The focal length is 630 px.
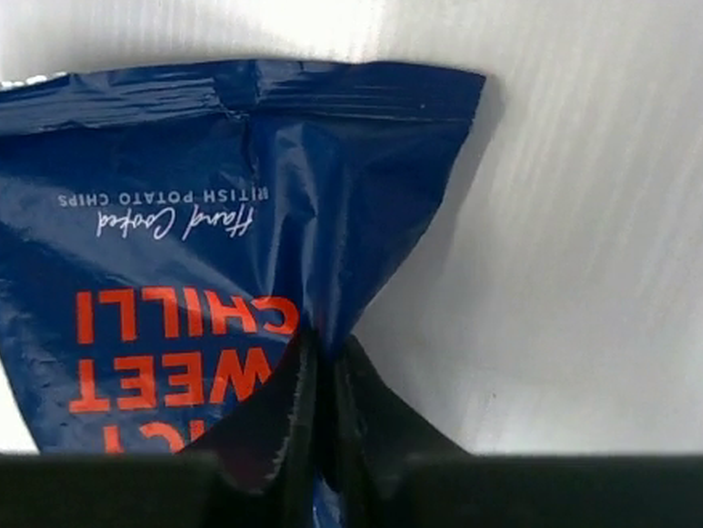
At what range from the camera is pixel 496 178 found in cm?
13.2

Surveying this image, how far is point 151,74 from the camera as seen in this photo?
0.140 meters

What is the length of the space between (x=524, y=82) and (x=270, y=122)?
0.052m

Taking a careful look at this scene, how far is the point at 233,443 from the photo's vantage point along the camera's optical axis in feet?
0.269

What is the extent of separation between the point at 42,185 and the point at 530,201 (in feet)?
0.362

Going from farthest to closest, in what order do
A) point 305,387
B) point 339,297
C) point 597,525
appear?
point 339,297, point 305,387, point 597,525

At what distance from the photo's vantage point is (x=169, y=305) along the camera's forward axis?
0.478 ft

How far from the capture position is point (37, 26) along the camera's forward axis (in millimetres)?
161

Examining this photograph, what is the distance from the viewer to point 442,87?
126 mm

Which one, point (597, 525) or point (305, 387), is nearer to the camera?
point (597, 525)

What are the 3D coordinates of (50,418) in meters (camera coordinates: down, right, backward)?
(0.038, -0.075, -0.152)

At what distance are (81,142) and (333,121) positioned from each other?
6.0 centimetres

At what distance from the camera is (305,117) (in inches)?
5.15

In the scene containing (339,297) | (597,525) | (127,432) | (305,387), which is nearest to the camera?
(597,525)

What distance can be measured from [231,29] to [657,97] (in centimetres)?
9.0

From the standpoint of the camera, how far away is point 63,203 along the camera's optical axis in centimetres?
14.5

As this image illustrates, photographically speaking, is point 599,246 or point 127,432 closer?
point 599,246

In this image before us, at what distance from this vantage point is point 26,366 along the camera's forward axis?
0.497 ft

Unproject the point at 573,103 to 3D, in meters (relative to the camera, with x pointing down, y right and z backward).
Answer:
(-0.031, 0.042, -0.121)

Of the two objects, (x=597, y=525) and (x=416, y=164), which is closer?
(x=597, y=525)

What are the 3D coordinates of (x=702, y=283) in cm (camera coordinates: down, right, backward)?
(0.4, 6.8, -12.4)

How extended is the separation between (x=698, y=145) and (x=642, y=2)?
2.8cm
